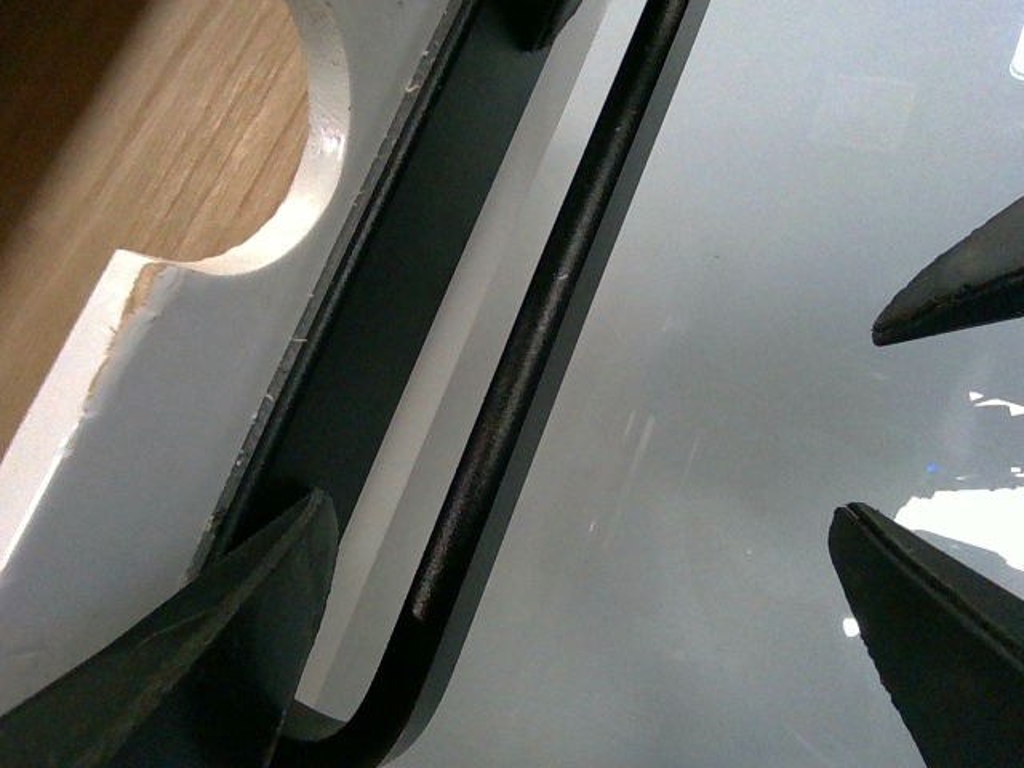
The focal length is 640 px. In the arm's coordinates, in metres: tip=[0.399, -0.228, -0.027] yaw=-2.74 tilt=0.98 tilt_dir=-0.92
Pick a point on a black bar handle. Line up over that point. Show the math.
Black bar handle: at (528, 367)
Spot straight below the gripper: (668, 611)
Gap right in the picture: about 0.000 m
Gap up in the picture: about 0.018 m
Picture right, in the arm's axes = (cos(yaw), sin(yaw)) = (cos(-2.74), sin(-2.74)) = (-0.920, -0.391)
Picture up, in the arm's axes = (-sin(yaw), cos(yaw)) = (0.391, -0.920)
Move = gap right * picture right + gap up * picture up = 0.000 * (-0.920, -0.391) + 0.018 * (0.391, -0.920) = (0.007, -0.017) m
New position = tip + move = (0.399, -0.228) + (0.007, -0.017) = (0.406, -0.245) m
Distance to move = sqrt(0.007^2 + (-0.017)^2) = 0.018 m
Lined up before the move (within 0.02 m)? 0.018 < 0.02, so yes
